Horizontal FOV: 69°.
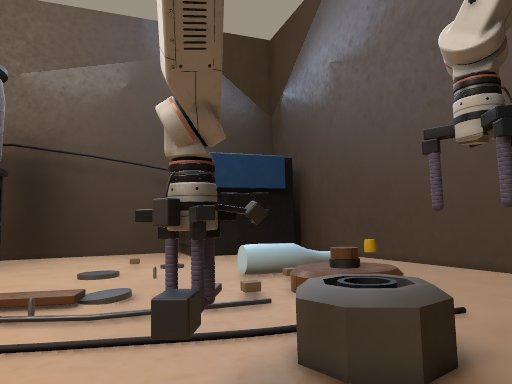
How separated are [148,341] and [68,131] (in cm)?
310.2

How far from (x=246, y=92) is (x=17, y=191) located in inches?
92.70

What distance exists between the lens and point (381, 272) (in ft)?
3.975

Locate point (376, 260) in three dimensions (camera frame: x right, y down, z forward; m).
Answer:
(0.764, 0.434, 2.380)

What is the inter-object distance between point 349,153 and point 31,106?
107.73 inches

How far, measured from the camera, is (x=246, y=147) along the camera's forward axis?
13.051ft

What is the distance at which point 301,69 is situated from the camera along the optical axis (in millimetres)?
3498

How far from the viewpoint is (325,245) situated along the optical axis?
307.9 cm

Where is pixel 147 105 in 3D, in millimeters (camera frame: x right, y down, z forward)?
(-1052, -839, 3642)

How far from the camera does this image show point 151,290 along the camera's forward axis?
143.8 cm

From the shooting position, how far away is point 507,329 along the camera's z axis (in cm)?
81.6

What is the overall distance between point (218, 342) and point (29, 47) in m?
3.558

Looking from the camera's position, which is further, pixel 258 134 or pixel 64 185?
pixel 258 134

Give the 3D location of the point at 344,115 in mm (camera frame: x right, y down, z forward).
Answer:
(671, -580, 2848)

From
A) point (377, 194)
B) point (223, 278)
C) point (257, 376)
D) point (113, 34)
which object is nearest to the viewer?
point (257, 376)

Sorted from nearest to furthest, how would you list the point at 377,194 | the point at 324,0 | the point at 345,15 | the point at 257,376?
the point at 257,376, the point at 377,194, the point at 345,15, the point at 324,0

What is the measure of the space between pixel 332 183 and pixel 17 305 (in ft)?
7.613

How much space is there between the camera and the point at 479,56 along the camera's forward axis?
21.75 inches

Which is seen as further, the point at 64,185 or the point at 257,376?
the point at 64,185

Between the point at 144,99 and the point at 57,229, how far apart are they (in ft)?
4.694

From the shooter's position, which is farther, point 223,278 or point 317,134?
point 317,134

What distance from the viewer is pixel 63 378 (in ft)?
1.982

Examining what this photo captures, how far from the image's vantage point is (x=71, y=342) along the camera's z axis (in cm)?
74.8
